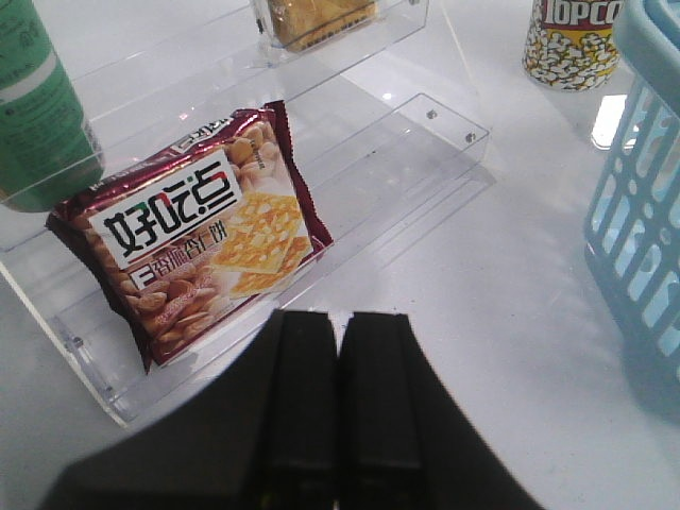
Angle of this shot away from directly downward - 37°
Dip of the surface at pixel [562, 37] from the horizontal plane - 85°
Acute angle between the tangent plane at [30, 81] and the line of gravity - 2°
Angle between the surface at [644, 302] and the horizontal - 87°
